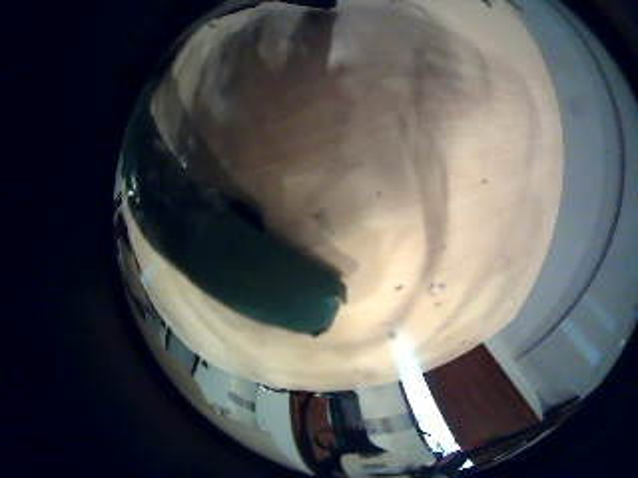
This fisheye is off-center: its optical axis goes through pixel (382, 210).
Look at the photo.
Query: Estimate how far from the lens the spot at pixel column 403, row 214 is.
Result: 7.0 cm
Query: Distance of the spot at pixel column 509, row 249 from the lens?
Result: 10.3 cm
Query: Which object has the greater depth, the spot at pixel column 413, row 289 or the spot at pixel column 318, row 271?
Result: the spot at pixel column 413, row 289
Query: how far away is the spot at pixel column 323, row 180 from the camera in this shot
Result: 5.8 cm
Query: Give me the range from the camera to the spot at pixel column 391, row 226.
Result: 7.1 cm
